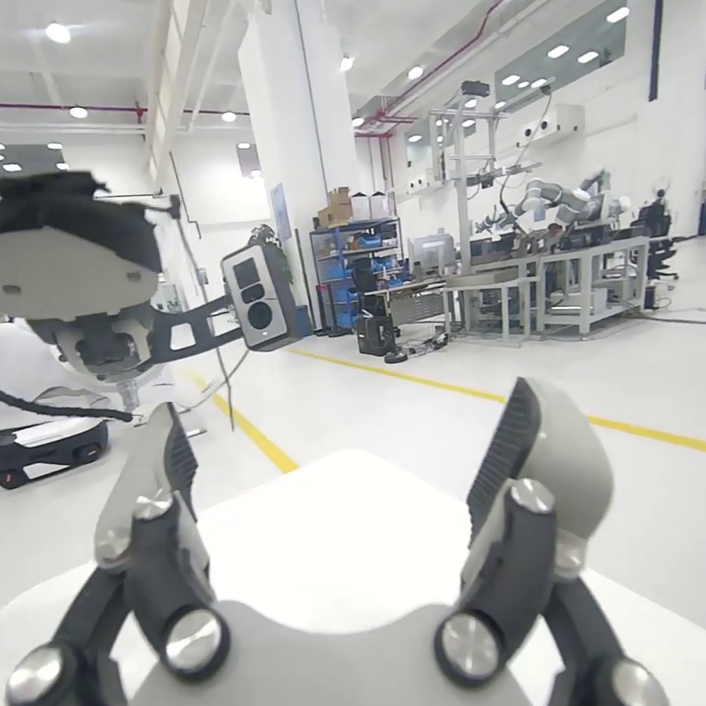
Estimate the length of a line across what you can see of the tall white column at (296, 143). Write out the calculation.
Actual span ≈ 140.2 cm
Edges: (257, 149), (353, 135)
Span in pixels = √((353 - 257)² + (149 - 135)²) = 97 px
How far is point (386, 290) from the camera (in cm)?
408.3
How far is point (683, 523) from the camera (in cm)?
125.0
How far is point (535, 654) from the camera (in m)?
0.327
